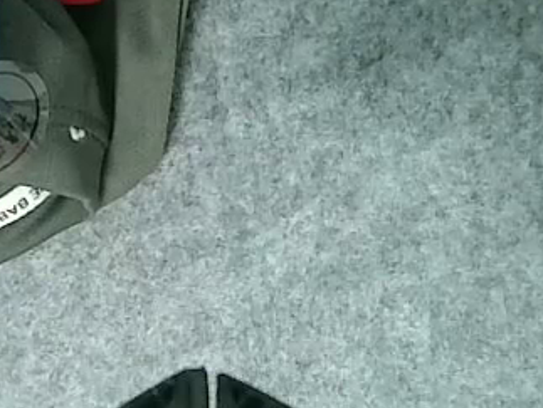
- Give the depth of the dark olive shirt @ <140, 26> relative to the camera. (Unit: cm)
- 19.6 cm.
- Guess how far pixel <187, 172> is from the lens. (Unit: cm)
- 21.6 cm.
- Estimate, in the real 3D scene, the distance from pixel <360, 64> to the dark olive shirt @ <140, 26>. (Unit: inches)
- 2.3 in.
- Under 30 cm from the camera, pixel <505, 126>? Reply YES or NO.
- YES.
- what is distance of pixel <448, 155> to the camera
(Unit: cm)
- 21.0 cm.
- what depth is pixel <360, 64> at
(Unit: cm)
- 20.7 cm.
